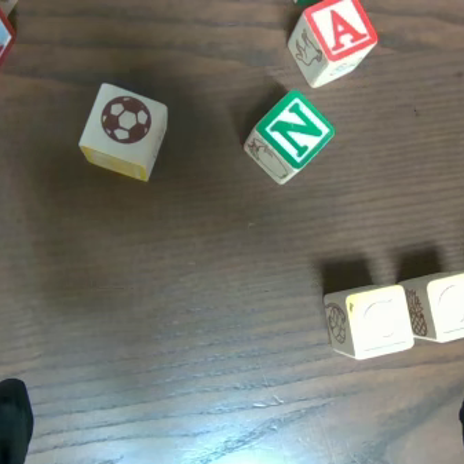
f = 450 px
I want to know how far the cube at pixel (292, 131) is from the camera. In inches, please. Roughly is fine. 8
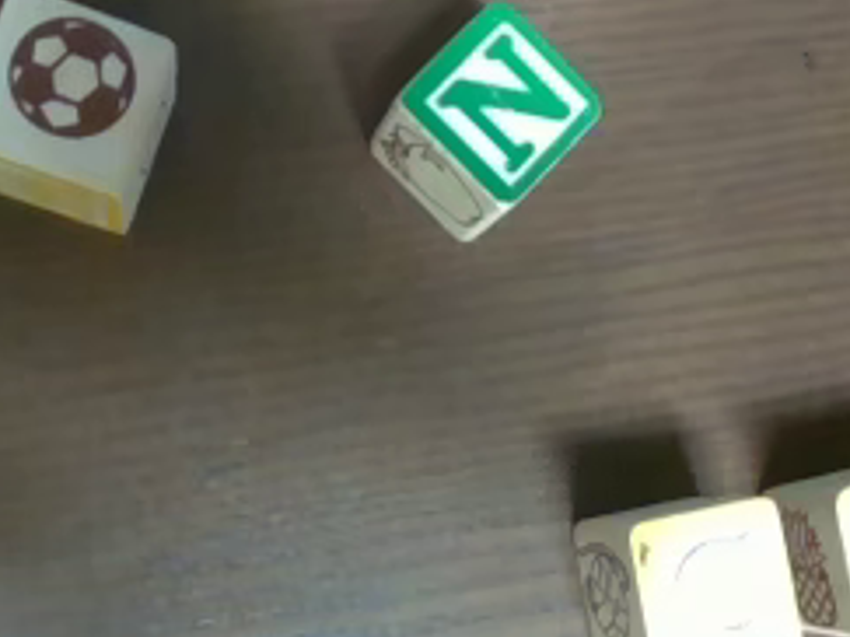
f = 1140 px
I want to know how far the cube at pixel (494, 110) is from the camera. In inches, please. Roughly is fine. 8
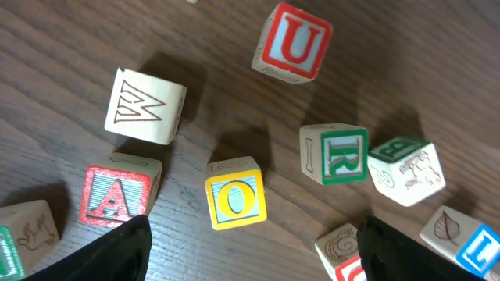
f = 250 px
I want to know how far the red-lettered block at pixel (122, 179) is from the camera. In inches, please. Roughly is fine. 5
